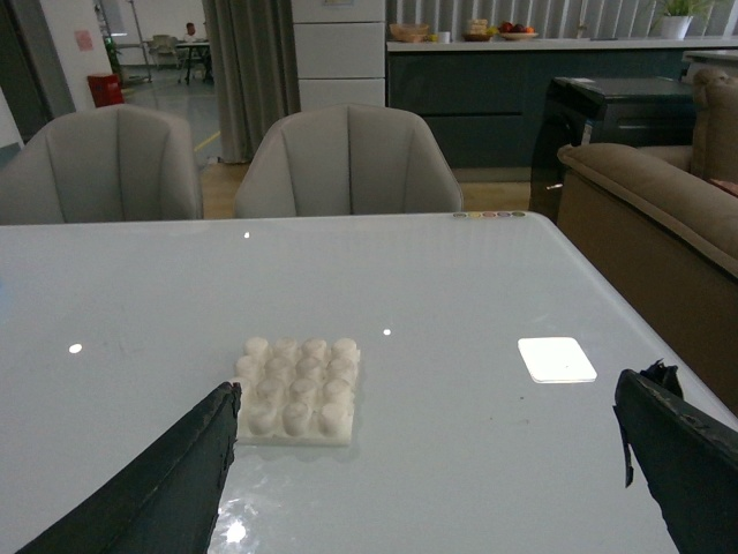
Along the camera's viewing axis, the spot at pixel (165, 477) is 7.2 cm out.
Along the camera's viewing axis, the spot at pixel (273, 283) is 68.1 cm out.
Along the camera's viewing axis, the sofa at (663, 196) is 118.7 cm out.
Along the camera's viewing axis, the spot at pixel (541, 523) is 35.1 cm out.
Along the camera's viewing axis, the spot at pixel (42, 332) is 57.8 cm out.
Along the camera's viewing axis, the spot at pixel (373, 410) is 45.2 cm out.
